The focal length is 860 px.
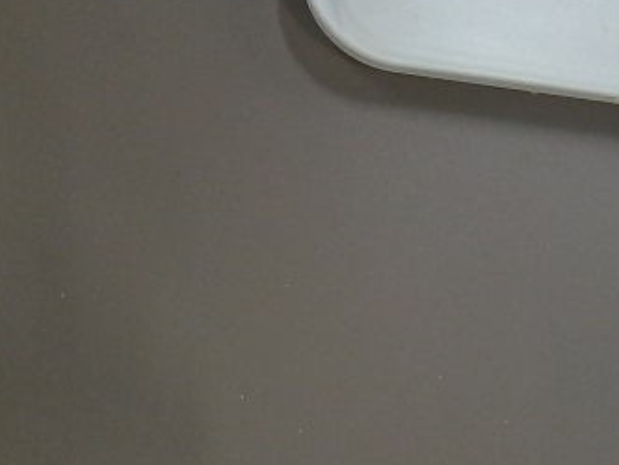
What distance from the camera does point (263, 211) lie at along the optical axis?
30.0cm

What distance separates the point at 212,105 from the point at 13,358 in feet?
0.345

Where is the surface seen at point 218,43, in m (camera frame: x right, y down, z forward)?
(-0.031, -0.065, 0.312)

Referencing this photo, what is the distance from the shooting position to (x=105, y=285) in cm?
28.5

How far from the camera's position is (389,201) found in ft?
1.011

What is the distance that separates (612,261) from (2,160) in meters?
0.215

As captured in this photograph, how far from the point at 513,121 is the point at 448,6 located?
0.163 ft

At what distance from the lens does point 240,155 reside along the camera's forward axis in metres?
0.303

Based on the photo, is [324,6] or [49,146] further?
[324,6]

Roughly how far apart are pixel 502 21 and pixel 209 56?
11.2 cm

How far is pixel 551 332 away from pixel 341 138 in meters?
0.103

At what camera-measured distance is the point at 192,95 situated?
0.306 meters

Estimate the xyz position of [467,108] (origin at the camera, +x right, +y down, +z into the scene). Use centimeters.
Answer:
(5.9, -4.6, 32.2)

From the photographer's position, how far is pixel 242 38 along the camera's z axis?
1.031ft

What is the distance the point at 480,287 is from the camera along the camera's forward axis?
0.305 meters

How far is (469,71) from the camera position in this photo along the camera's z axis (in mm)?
317

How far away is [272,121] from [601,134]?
12.7cm

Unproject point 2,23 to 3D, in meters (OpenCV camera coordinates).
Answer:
(-0.099, -0.068, 0.302)

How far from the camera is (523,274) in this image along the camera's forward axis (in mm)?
309

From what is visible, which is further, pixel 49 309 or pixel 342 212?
pixel 342 212

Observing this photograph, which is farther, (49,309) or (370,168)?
(370,168)
